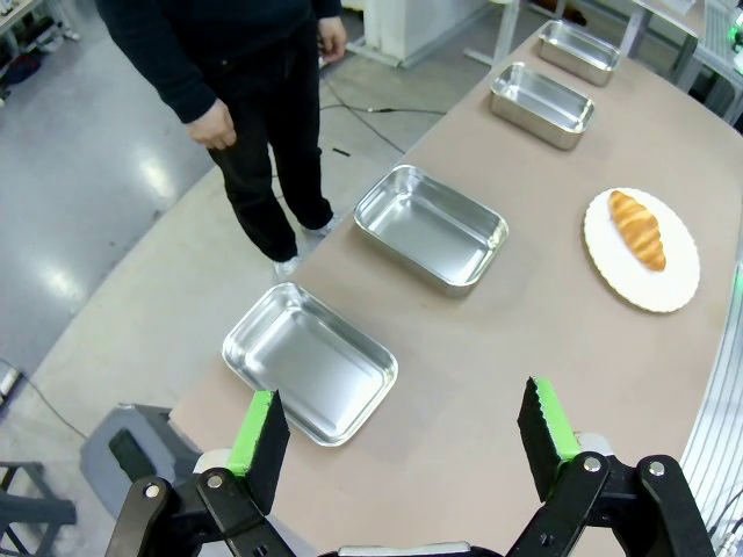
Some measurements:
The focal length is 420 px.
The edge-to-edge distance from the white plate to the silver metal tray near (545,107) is 4 inches.
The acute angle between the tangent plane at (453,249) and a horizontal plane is 1 deg.
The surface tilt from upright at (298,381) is 89 deg.
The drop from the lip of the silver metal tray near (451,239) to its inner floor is 2 inches.
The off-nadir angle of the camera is 26 deg.
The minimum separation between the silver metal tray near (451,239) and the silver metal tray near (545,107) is 9 inches.
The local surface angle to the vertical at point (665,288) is 86 deg.
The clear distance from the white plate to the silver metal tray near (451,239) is 6 inches.
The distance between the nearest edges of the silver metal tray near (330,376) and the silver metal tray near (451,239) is 4 inches.
